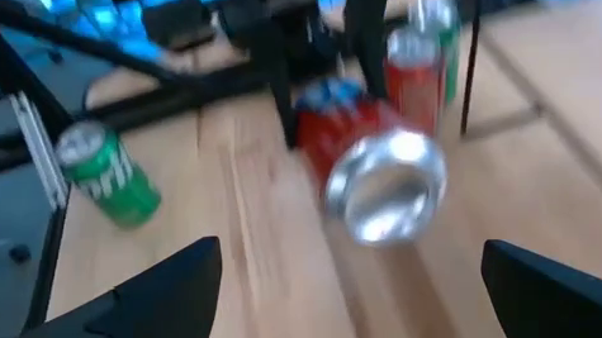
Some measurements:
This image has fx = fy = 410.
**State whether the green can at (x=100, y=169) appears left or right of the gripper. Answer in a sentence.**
I'm going with left.

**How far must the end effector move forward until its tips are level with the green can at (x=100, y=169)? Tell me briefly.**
30.0 cm along the approach axis.

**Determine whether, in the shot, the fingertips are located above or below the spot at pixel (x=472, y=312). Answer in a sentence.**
In the shot, the fingertips are above the spot at pixel (x=472, y=312).

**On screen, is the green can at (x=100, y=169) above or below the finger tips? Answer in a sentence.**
The green can at (x=100, y=169) appears above the finger tips in the picture.

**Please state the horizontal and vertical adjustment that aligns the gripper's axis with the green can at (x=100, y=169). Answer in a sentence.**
The gripper should go 23.9 cm to the left and 7.8 cm down.

